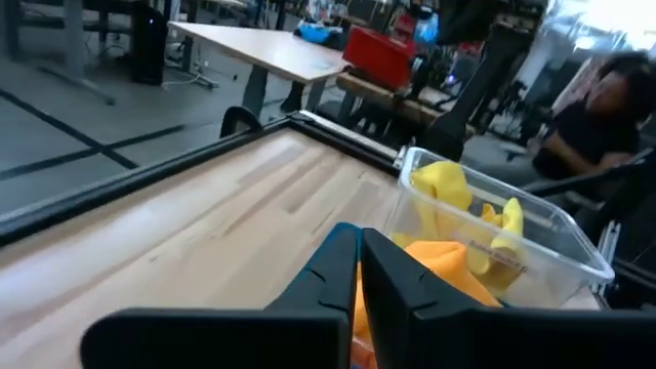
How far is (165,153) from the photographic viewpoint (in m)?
2.222

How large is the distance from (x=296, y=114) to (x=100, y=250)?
24.58 inches

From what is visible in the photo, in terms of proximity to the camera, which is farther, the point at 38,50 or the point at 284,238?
the point at 38,50

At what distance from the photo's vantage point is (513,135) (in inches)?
72.97

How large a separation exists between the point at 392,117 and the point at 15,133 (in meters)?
2.165

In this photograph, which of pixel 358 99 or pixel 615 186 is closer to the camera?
pixel 615 186

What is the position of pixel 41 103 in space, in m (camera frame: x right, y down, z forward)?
(-1.970, -0.575, 2.240)

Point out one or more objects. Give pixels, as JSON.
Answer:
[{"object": "table", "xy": [277, 49]}]

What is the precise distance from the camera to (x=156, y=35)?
10.022 ft

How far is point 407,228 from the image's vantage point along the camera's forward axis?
1.368 ft

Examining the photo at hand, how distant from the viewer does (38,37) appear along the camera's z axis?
9.755 feet

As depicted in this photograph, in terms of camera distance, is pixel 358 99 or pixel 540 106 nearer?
pixel 540 106

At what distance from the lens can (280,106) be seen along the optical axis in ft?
12.046

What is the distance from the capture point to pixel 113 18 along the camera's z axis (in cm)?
321.9

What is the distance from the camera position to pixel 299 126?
855 millimetres

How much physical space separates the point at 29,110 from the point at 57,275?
2.523 m

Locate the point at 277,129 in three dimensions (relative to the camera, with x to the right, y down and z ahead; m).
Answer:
(-0.128, -0.139, 0.805)

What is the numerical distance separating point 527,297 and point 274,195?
0.393 m
